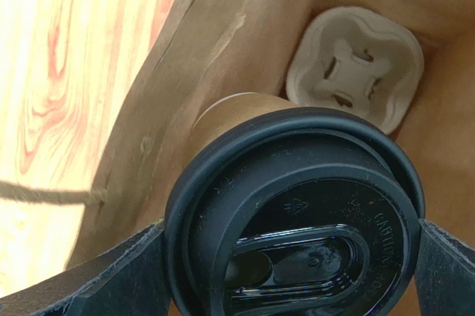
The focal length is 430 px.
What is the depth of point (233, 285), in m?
0.13
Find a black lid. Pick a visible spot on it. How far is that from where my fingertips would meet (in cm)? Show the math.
Where the fingertips would meet: at (296, 232), depth ≈ 14.9 cm
Black lid: at (294, 212), depth ≈ 12.1 cm
Forward = object depth − fingertip depth = 12.1 − 14.9 = -2.8 cm
Right of the fingertips ≈ -0.1 cm
Down from the fingertips ≈ -0.9 cm
Distance = √(forward² + right² + down²) = √((-2.8)² + (-0.1)² + (-0.9)²) = 2.9 cm
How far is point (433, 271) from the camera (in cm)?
12.6
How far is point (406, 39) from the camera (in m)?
0.37
